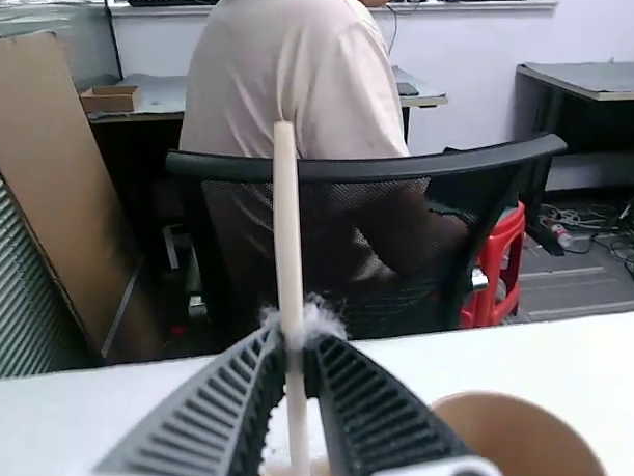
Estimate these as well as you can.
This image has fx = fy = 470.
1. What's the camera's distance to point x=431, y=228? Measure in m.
Roughly 0.67 m.
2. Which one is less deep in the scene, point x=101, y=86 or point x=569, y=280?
Point x=101, y=86, by the look of it.
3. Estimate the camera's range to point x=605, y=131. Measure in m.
It's roughly 2.13 m from the lens.
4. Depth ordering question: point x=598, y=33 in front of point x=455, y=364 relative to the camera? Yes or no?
No
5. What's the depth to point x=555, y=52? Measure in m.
About 2.11 m.
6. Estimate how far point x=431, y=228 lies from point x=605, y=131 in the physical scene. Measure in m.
Looks like 1.91 m.
